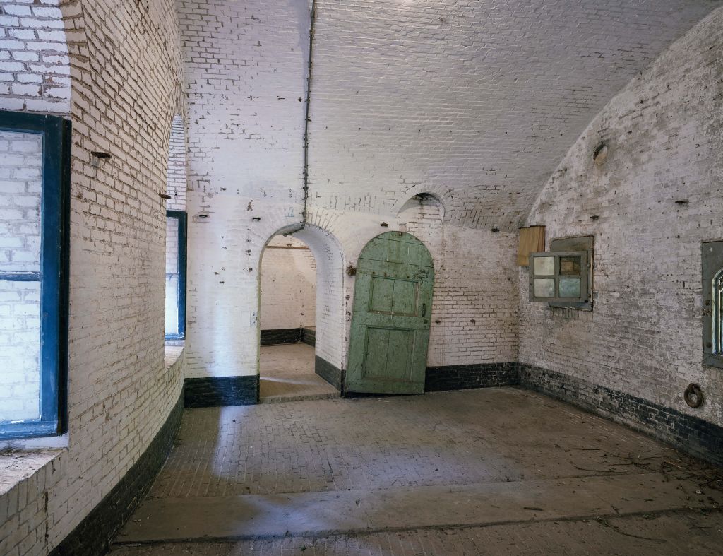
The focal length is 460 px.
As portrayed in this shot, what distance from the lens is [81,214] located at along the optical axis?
2.77m

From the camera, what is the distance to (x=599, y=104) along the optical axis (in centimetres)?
624

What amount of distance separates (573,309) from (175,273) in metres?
5.76

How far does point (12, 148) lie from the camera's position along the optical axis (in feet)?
8.39

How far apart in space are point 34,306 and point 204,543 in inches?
80.5

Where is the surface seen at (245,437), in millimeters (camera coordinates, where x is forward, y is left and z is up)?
(5422, 1383, -1900)

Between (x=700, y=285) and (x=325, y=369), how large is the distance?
17.9 ft

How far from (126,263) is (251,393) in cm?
371

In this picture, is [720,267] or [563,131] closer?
[720,267]

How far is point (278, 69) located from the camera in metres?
5.37

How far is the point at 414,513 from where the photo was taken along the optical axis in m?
3.76

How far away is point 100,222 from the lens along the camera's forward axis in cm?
303

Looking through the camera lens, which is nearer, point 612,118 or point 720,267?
point 720,267

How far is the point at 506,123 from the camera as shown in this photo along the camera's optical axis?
20.9 ft

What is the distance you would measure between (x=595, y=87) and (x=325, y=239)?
14.3 feet

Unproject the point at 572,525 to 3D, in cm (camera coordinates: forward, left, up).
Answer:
(363, -168, -197)

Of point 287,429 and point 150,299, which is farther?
point 287,429

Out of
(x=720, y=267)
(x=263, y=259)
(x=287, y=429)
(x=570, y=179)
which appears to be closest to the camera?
(x=720, y=267)

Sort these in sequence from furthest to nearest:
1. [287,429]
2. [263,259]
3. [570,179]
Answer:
[263,259] > [570,179] > [287,429]

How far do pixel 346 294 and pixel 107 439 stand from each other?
14.2 feet

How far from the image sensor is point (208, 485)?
4.21m

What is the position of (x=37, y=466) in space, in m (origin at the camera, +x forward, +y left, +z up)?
(2.35, 1.67, -0.97)

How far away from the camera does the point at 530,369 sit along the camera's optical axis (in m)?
7.73
